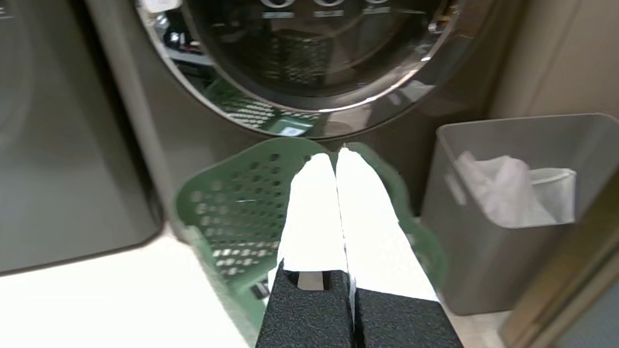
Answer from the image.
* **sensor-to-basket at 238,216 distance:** 76 cm.
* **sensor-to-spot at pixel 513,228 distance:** 59 cm.
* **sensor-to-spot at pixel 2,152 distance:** 66 cm.
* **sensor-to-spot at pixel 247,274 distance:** 84 cm.
